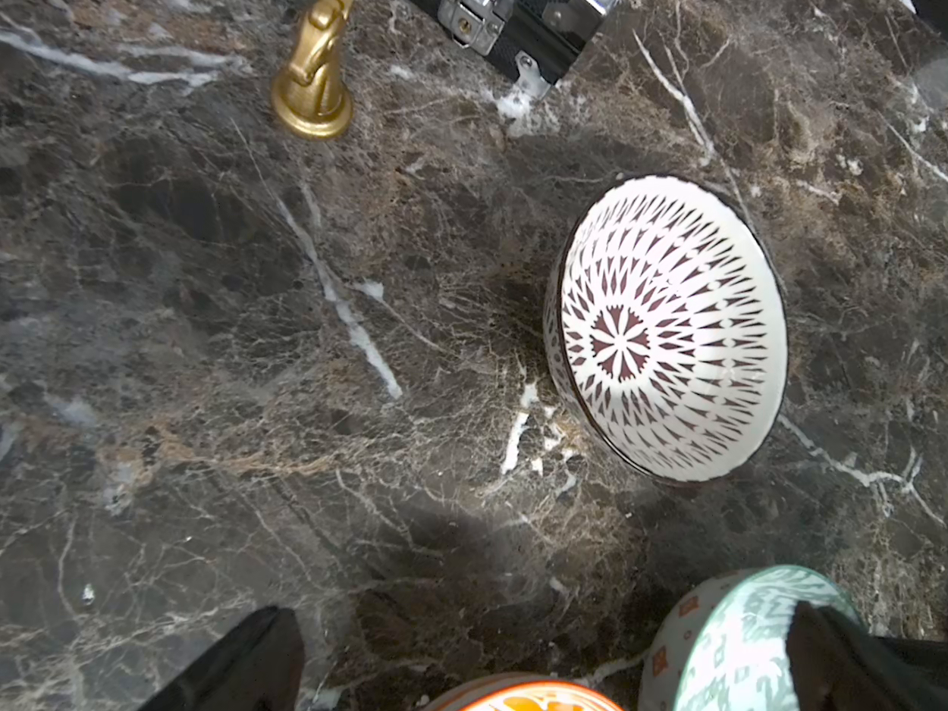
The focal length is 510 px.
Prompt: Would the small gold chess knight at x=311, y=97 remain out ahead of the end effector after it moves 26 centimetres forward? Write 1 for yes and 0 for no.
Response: 0

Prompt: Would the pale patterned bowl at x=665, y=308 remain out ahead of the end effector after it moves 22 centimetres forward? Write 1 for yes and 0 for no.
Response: 0

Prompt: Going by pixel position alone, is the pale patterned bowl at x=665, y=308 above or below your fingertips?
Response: above

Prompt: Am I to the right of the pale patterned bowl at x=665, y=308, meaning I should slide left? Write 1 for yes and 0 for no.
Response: 0

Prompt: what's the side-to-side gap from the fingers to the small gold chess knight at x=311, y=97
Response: left: 8.2 centimetres

